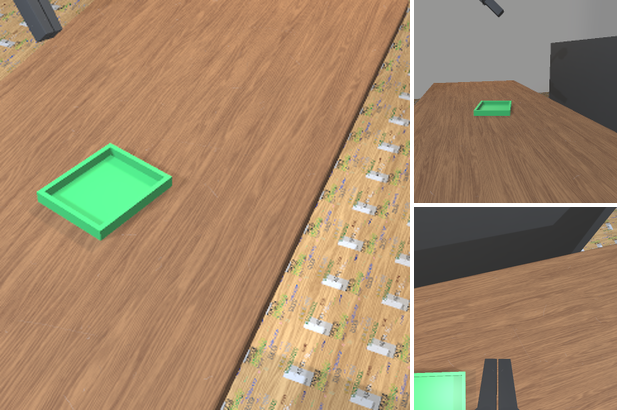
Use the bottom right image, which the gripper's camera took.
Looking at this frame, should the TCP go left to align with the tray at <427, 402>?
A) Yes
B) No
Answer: A) Yes
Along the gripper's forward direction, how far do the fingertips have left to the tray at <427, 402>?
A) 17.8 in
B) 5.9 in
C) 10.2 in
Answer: B) 5.9 in
